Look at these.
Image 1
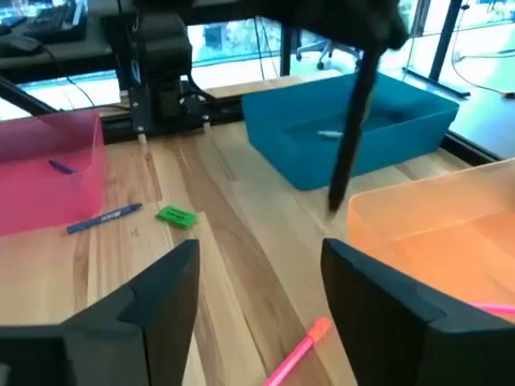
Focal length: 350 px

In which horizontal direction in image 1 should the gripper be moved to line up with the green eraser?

left

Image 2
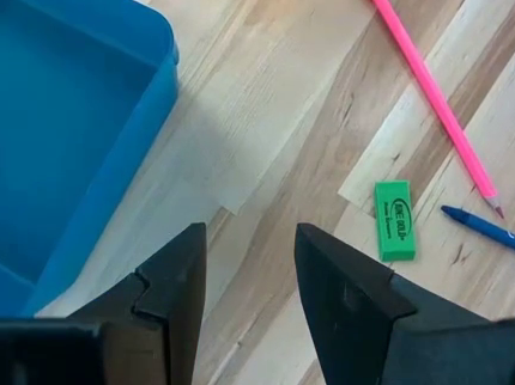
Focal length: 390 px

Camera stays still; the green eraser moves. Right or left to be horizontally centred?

left

